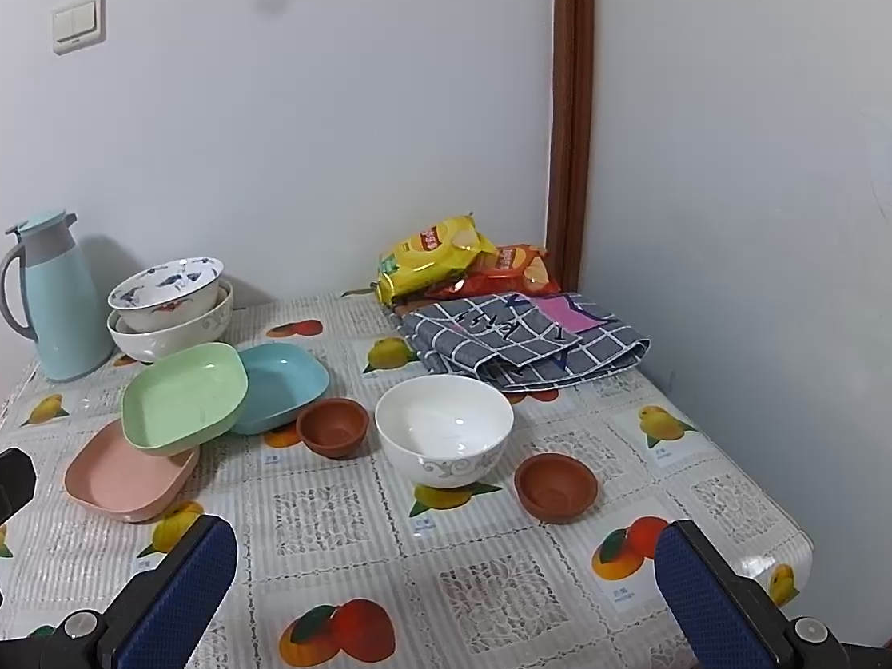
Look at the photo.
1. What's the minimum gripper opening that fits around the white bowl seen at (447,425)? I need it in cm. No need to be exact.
12 centimeters or so.
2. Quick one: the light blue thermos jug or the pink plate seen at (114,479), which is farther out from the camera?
Looks like the light blue thermos jug.
